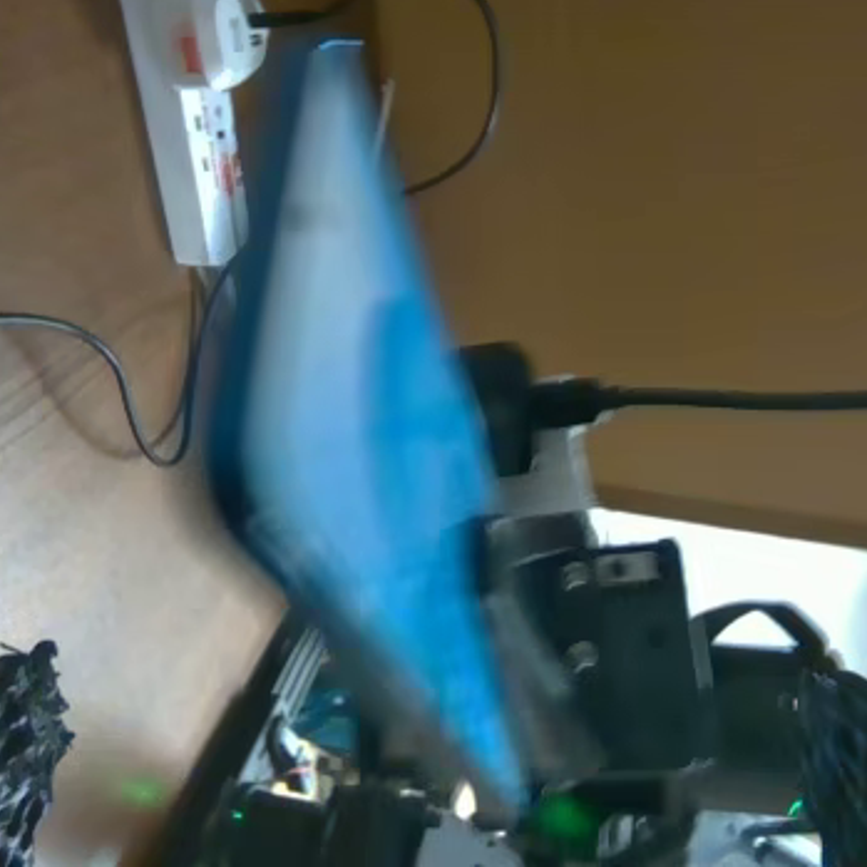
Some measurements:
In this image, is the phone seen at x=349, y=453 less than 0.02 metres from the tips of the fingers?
nope
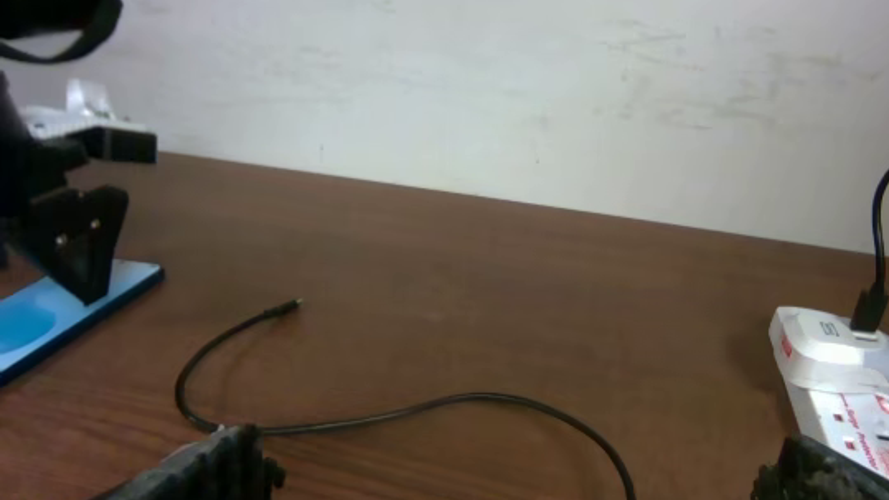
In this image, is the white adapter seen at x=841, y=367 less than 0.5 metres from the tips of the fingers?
yep
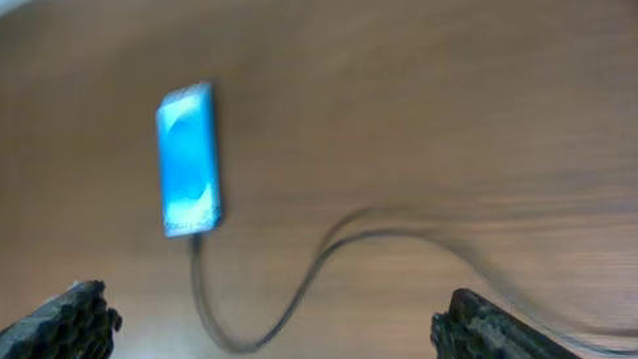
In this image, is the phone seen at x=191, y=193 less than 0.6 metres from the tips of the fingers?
yep
